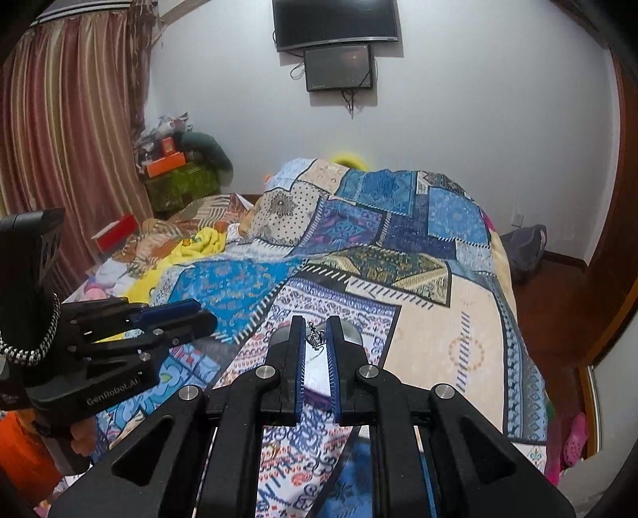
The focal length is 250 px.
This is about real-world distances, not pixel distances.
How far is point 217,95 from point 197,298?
1.766 metres

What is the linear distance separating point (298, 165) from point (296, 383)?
87.7cm

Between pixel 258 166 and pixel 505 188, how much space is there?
1.730m

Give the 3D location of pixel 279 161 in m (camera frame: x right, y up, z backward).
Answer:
(-0.218, 0.721, -1.621)

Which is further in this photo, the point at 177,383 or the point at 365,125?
the point at 365,125

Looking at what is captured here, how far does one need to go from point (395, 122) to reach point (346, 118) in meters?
0.300

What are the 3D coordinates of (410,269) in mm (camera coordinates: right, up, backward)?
(162, -9, -379)

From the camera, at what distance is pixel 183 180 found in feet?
4.834

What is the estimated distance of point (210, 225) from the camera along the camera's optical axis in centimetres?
106.1

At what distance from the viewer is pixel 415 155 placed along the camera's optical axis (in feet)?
4.256

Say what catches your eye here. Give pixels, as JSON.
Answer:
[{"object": "small silver crown-shaped charm", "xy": [315, 338]}]

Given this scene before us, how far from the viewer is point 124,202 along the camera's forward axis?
1.467m

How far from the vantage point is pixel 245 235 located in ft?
2.439

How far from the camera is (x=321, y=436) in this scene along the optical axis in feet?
0.608

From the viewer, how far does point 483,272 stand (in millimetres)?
462

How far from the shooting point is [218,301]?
0.370 metres

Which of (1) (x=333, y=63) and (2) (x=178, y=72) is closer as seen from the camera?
(1) (x=333, y=63)
